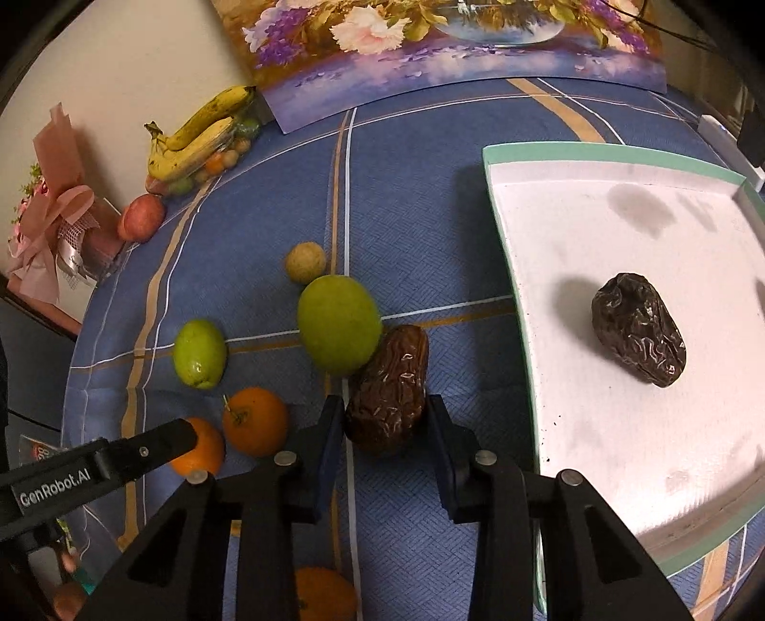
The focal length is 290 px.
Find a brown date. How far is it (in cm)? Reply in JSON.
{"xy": [390, 386], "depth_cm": 11.0}
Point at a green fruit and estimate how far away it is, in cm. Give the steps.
Position in the image: (340, 329)
Edges: (302, 343), (375, 303)
Size in pixels = sqrt((375 - 302)^2 + (343 - 303)^2) = 83 px
Actual size ≈ 3.8 cm
Distance = focal length * actual size / size in pixels = 290 * 3.8 / 83 = 13.3 cm
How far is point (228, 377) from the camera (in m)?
0.171
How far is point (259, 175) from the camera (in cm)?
26.9
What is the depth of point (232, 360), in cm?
17.6
